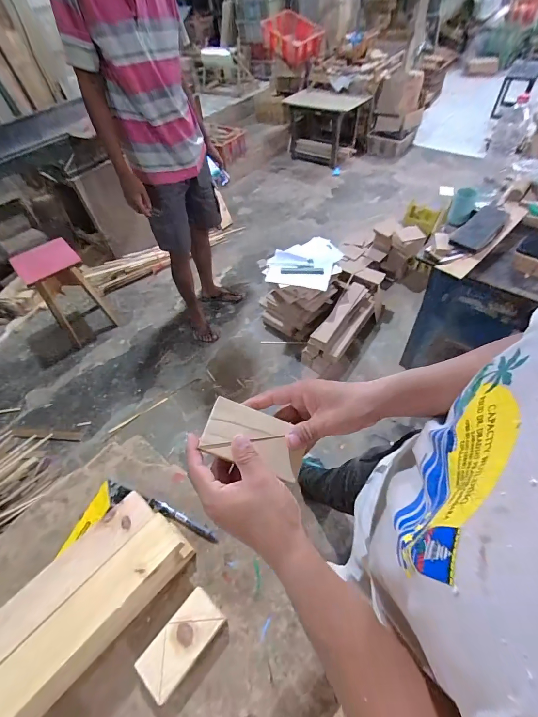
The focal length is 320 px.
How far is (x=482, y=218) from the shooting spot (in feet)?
3.367

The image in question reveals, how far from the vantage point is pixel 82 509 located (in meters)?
0.613

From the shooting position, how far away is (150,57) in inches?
45.81

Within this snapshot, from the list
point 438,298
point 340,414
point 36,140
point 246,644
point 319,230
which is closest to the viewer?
point 340,414

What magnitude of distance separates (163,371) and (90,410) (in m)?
0.414

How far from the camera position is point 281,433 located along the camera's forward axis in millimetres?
375

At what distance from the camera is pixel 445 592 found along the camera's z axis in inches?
7.87

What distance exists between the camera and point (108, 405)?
67.97 inches

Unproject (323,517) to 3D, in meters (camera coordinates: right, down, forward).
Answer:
(0.212, 0.625, 1.273)

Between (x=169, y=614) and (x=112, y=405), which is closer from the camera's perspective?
(x=169, y=614)

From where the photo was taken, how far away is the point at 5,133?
1.673 meters

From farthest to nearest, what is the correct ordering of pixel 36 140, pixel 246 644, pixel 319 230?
pixel 319 230, pixel 36 140, pixel 246 644

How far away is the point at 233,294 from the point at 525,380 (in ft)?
6.480

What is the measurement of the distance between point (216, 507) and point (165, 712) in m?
0.384

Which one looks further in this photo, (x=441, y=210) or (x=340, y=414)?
(x=441, y=210)

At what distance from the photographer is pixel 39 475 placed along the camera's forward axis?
144.7cm

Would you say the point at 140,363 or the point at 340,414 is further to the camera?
the point at 140,363

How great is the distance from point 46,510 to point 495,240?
53.33 inches

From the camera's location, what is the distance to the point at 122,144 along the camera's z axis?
4.024 ft

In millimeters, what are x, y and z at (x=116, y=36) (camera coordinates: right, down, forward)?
(-502, -1058, 1065)

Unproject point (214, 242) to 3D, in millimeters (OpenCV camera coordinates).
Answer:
(-410, -874, 2449)

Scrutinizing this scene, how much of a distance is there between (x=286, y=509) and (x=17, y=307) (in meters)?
2.531

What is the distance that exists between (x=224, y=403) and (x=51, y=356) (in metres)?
2.029
